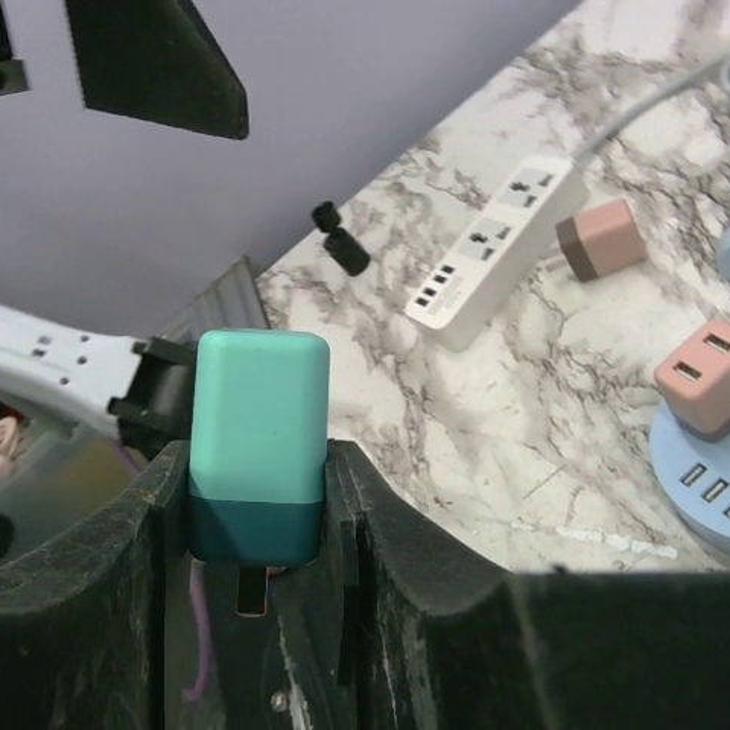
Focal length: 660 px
[request] Two claims: the pink cube near x=717, y=373 is to the left of the teal plug, or the pink cube near x=717, y=373 is to the right of the teal plug, from the camera's view. Which direction appears in the false claim: left or right?
[reply] left
[request] Starting above the white strip, does the gripper need to move right in the image to reach the pink cube near x=717, y=373?
[reply] yes
[request] In pixel coordinates with the origin at the top-left and y increasing downward, which has the larger y value: the teal plug or the white strip?
[reply] the teal plug
[request] If a depth cutoff kept only the closer of the pink cube near x=717, y=373 and the white strip, would the pink cube near x=717, y=373 be cut out?
[reply] no
[request] Suppose the picture is mirrored top-to-bottom. Is the teal plug then to the right or left of the brown cube near x=599, y=241?
[reply] left
[request] Where would you grab the white strip, its left or right side, to pull it in toward the middle of the image?
[reply] left
